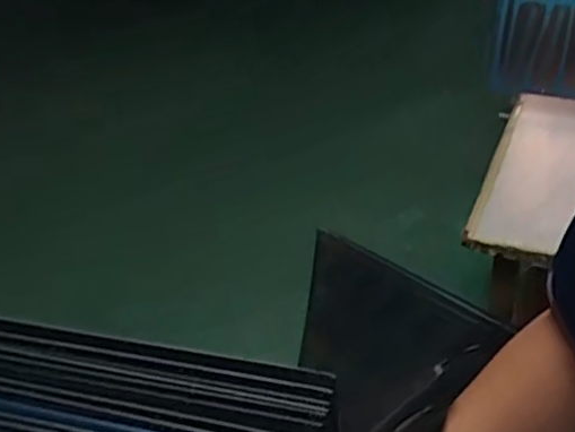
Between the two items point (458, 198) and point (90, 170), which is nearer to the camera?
point (90, 170)

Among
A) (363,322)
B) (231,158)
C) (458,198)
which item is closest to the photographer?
(363,322)

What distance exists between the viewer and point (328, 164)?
1.246 metres

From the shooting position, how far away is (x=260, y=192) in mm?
1119

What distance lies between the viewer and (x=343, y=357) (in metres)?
0.892

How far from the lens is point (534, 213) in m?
0.725

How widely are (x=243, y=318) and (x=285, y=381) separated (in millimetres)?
684

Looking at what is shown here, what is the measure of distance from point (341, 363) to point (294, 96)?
1.240 ft

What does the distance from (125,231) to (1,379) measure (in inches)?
14.27

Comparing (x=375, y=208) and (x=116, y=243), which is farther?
(x=375, y=208)

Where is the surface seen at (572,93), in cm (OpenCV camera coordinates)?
(35.3, -15.2, 87.2)

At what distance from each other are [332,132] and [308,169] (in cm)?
7.2

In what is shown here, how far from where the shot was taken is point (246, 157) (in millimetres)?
1002

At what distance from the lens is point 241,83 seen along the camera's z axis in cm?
84.9

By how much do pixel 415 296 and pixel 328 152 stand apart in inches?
17.81

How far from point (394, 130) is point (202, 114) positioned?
2.062ft

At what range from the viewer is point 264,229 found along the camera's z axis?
1.202 m

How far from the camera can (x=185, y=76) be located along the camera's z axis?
70.0cm

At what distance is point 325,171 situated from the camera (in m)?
1.245

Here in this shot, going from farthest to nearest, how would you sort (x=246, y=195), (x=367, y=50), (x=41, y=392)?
(x=367, y=50) → (x=246, y=195) → (x=41, y=392)

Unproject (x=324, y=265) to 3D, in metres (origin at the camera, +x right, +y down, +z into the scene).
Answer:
(0.046, 0.061, 0.877)

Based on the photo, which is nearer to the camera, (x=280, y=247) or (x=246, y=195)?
(x=246, y=195)

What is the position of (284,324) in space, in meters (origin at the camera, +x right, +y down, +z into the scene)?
(-0.007, 0.222, 1.456)
